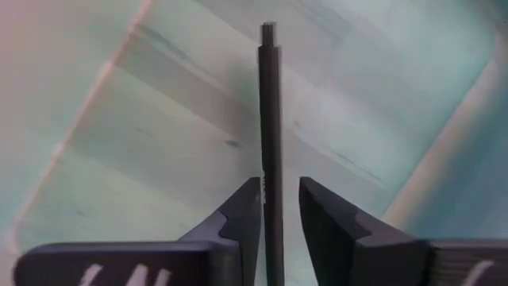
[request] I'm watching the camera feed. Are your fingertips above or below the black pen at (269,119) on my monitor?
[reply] In the image, the fingertips are below the black pen at (269,119).
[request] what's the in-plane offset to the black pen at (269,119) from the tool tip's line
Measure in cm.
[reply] About 0.6 cm to the left and 2.2 cm up.
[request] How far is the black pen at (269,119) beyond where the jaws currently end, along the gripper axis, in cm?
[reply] 2.7 cm from the fingertips.
